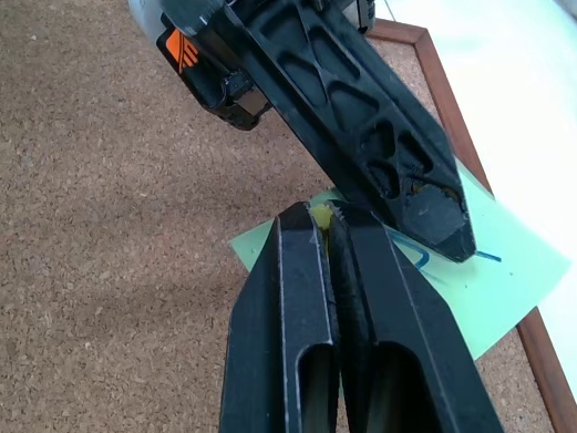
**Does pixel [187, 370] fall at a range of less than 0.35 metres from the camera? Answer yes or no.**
Yes

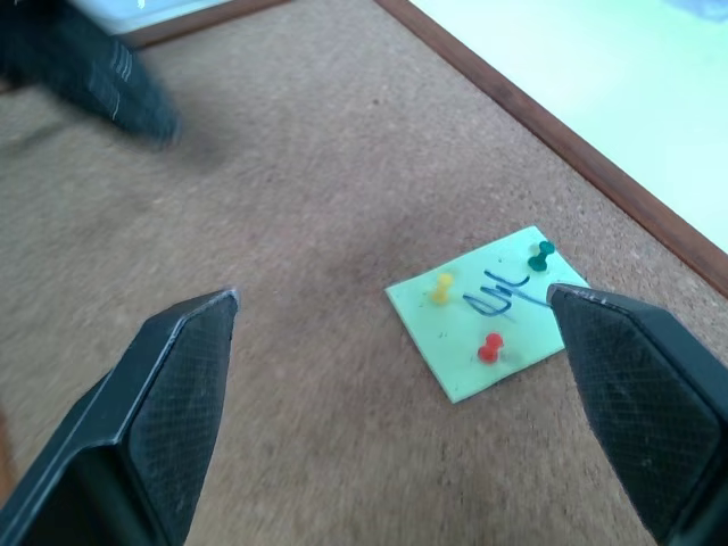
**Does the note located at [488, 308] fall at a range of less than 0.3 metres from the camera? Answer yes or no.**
Yes

